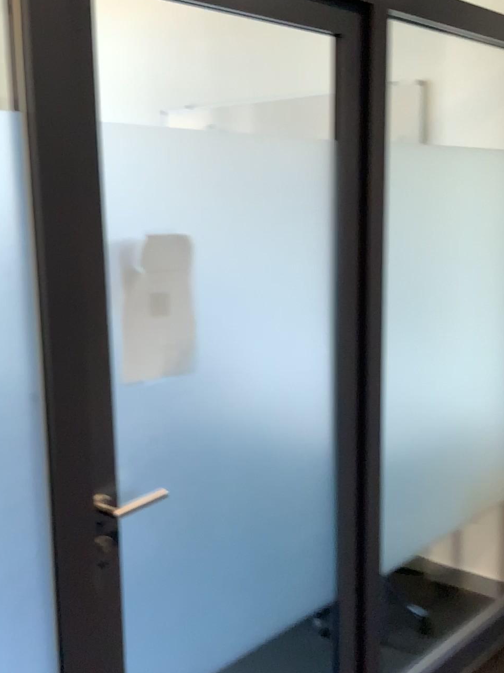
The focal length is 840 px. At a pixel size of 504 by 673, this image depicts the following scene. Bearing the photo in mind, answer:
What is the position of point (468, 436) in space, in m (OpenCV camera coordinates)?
(0.73, 0.34, 2.81)

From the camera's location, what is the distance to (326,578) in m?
2.35

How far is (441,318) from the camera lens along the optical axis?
2569 mm

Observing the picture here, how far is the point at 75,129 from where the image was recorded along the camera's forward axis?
1458 mm

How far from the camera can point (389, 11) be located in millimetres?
2131

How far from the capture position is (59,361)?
59.3 inches

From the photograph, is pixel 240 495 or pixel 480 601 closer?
pixel 240 495

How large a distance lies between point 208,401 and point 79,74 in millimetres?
731

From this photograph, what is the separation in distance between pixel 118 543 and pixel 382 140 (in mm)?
1166

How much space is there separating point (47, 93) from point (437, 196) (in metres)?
1.63

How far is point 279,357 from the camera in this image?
2.00m

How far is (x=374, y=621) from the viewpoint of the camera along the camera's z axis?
233 cm

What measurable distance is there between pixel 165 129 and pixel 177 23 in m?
2.71

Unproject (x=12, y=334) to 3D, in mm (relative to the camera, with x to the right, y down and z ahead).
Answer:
(-411, -4, 1463)

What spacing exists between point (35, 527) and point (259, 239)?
77 centimetres

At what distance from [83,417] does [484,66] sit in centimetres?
228

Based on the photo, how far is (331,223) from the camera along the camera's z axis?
7.15 feet

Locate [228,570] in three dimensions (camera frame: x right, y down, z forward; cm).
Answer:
(-5, 55, 198)

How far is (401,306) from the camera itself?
251 cm
